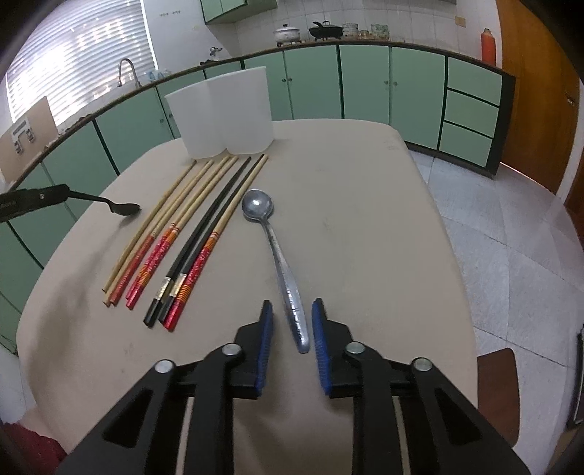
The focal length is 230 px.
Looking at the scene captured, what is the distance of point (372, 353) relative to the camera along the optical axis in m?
0.074

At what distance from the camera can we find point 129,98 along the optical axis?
0.922 meters

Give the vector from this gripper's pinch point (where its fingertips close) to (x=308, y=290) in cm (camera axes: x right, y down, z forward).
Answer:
(0.9, -1.0, 0.9)

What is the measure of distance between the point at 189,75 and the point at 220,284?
1.853 meters

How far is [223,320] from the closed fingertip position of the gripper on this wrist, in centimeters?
4.5

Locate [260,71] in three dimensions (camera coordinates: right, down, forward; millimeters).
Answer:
(-41, -230, 222)

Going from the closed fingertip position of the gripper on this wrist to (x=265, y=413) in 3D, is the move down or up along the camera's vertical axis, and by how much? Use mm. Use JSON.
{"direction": "down", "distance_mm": 47}

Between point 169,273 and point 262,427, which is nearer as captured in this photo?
point 262,427

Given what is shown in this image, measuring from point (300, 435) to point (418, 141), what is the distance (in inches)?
66.46

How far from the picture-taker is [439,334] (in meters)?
0.104

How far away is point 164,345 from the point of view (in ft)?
0.398

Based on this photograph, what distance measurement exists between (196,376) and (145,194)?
1.018 ft

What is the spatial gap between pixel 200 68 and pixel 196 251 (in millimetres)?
1899

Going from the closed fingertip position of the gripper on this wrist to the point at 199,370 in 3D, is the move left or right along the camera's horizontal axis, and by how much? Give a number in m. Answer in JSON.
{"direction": "left", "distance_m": 0.033}

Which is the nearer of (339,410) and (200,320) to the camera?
(339,410)

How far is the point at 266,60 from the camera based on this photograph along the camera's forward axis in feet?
4.541

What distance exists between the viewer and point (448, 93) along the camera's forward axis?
0.871 m

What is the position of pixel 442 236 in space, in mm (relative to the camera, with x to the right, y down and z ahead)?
(120, -9, 151)

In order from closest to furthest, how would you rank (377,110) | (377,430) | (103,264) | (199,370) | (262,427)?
(377,430), (199,370), (262,427), (103,264), (377,110)

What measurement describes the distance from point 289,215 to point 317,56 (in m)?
1.699

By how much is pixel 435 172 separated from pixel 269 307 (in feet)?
4.714

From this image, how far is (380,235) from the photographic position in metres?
0.161

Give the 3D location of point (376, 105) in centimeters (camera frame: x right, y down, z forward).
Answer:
(58.7, -100.0, 125.4)

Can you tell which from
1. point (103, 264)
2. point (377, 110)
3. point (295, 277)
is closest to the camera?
point (295, 277)

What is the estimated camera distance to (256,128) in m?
0.272

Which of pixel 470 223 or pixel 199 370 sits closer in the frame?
pixel 199 370

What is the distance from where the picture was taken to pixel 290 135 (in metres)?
0.329
